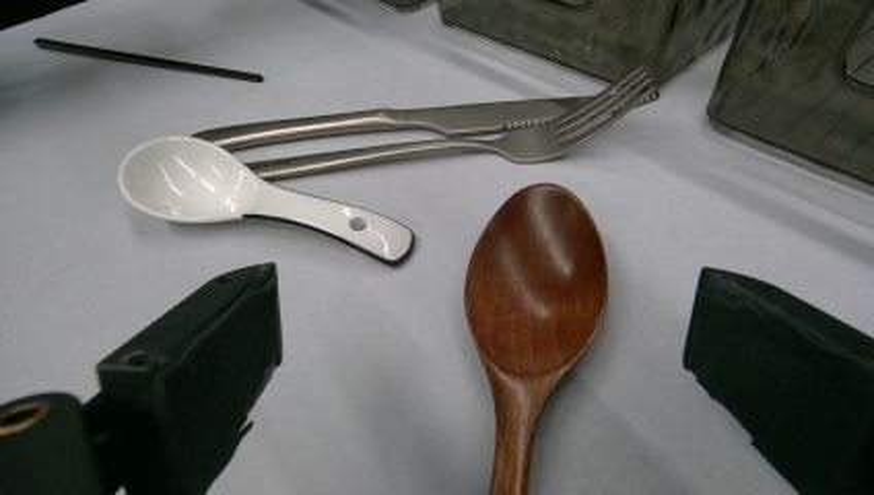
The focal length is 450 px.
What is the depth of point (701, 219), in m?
0.152
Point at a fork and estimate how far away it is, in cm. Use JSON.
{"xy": [532, 145], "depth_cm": 18.7}
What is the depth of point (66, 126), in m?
0.273
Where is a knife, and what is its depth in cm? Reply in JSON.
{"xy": [475, 118], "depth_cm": 20.5}
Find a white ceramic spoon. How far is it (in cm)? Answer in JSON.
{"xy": [186, 182], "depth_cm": 19.1}
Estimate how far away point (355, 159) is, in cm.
19.7
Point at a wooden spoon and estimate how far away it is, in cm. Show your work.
Pixel: (534, 287)
Edges: (476, 345), (597, 331)
Apparent span = √((597 - 476)² + (345 - 331)²) = 122 px
Actual span ≈ 3.3 cm
Depth = focal length · actual span / apparent span = 450 · 3.3 / 122 = 12.2 cm
